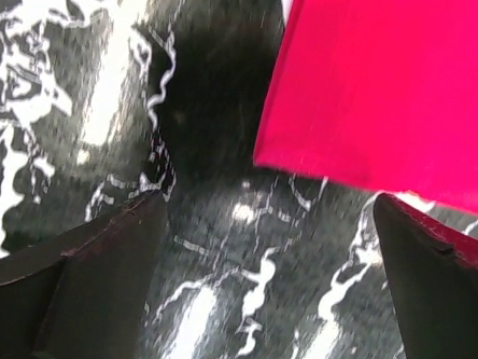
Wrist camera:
the red cloth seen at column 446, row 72 fingertip range ... 3.0 inches
